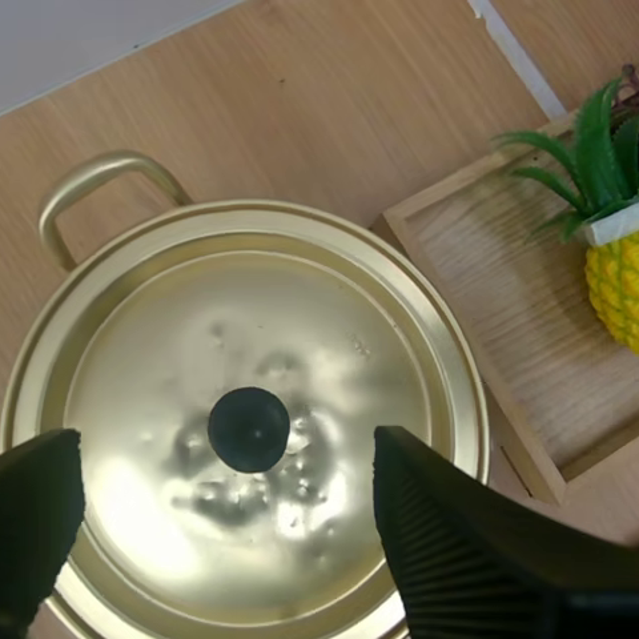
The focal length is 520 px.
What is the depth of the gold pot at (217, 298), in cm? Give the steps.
Actual size ≈ 17.1 cm
Edges: (13, 376), (486, 466)
Size in the image = sqrt((486 - 13)^2 + (466 - 376)^2) = 481 px
Distance from the camera = focal length * actual size / size in the image = 520 * 17.1 / 481 = 18.5 cm
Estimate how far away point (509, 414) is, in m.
0.242
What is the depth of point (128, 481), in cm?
17.8
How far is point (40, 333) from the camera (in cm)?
18.1
